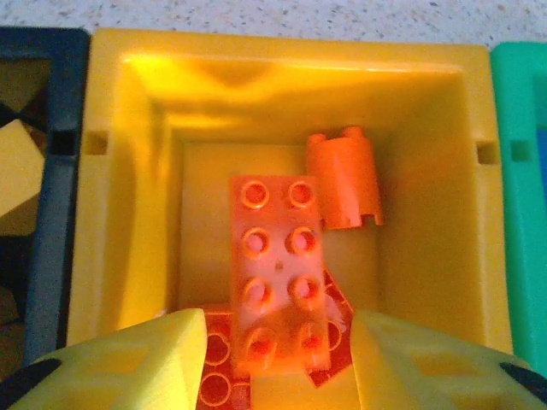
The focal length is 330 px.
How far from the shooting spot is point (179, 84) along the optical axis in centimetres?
10.7

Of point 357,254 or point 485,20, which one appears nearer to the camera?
point 357,254

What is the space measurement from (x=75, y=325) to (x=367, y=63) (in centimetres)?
10.8

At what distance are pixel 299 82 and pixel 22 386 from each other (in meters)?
0.100

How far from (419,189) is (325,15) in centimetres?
12.0

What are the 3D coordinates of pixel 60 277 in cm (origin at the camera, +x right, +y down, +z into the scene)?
(-5.6, 1.9, 8.6)

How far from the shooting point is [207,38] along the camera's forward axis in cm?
9.6

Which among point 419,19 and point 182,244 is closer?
point 182,244

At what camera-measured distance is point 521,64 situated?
10.1cm

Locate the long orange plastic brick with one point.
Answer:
(278,256)

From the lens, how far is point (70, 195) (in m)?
0.089

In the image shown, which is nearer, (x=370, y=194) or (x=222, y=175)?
(x=370, y=194)

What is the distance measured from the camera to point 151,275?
0.389 feet

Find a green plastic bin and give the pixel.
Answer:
[521,171]

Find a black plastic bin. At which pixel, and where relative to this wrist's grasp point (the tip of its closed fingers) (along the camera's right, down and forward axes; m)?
[51, 171], offset (-0.062, -0.043, -0.003)

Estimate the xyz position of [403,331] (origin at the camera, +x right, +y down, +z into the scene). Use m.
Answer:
(0.030, 0.029, 0.075)

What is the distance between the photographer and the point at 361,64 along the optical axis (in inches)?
3.88

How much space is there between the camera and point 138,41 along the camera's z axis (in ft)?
0.310

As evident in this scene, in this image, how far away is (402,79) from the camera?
0.338 ft

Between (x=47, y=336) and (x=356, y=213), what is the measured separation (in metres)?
0.111
